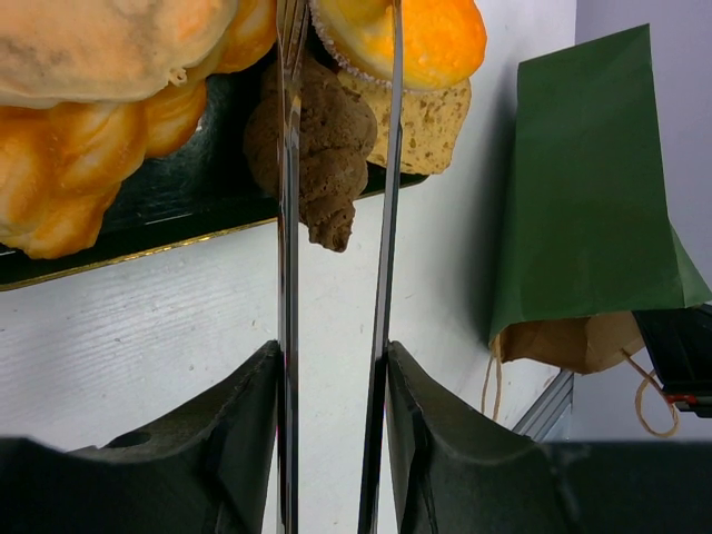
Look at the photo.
How far does the point at <256, 243> sit from the point at <94, 387>? (Unit: mm) Around 111 mm, point to point.
How far does the point at <562, 419> sit from the point at <363, 340>? (Unit: mm) Around 594 mm, point to point.
How far does the point at <361, 250> sit from the point at <381, 200>? (Unit: mm) Around 43 mm, point to point.
Where along the depth axis is the point at <256, 243>, counting from the camera? (Unit: mm) The point at <256, 243> sits about 259 mm away.
